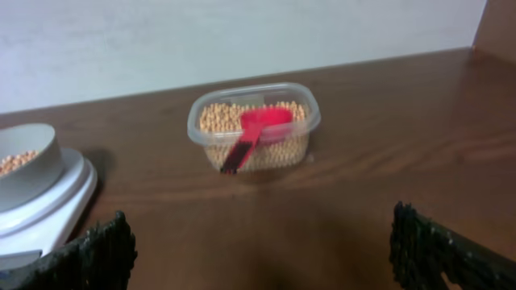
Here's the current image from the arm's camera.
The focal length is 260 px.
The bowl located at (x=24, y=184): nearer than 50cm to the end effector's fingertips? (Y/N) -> Y.
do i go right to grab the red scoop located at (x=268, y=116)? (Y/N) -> Y.
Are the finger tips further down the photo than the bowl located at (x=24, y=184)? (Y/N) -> Y.
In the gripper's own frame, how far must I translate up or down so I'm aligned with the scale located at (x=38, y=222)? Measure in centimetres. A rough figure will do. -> In the gripper's own frame, the vertical correction needed to align with the scale located at (x=38, y=222) is 12cm down.
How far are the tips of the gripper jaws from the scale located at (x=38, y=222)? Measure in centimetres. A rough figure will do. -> I estimate 30cm.
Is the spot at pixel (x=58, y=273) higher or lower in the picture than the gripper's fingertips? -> In the picture, the spot at pixel (x=58, y=273) appears lower than the gripper's fingertips.
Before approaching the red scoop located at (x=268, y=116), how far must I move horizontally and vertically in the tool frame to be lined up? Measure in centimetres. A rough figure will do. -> The gripper should go 1cm to the right and 4cm down.
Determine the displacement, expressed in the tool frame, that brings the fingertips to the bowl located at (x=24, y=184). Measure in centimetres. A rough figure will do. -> The hand-frame displacement from the fingertips to the bowl located at (x=24, y=184) is 24cm to the left, 8cm down and 15cm forward.
